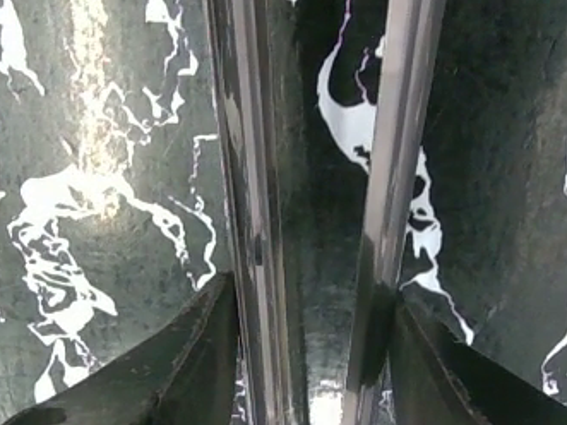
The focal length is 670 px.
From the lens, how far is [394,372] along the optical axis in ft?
0.45

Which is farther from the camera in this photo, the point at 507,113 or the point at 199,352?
the point at 507,113

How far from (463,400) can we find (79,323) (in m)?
0.13

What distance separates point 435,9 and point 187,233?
0.264 feet

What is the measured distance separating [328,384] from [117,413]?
4.27 inches

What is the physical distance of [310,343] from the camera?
0.584 ft

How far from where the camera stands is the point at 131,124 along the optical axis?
0.16 metres

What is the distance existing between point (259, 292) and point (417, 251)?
0.04m

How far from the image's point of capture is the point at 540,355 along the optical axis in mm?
166

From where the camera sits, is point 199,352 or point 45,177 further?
point 45,177

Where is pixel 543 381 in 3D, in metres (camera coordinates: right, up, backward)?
(0.068, -0.044, -0.170)

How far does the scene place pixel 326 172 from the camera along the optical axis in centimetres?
15.6

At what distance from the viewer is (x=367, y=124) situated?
0.15 metres

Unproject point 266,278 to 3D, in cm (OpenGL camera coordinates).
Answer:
(-0.4, -1.6, -16.2)

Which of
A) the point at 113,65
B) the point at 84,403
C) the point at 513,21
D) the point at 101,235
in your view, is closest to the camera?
the point at 84,403

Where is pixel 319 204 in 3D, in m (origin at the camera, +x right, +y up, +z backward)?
(0.009, 0.002, -0.160)

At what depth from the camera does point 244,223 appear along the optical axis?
0.508 ft

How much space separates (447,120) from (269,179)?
0.138ft

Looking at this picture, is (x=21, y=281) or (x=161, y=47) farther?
(x=21, y=281)

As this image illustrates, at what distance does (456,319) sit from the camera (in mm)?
166

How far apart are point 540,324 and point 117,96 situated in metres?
0.12

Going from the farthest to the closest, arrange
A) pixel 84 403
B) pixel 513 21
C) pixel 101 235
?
pixel 101 235
pixel 513 21
pixel 84 403

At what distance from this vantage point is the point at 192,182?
0.16 meters
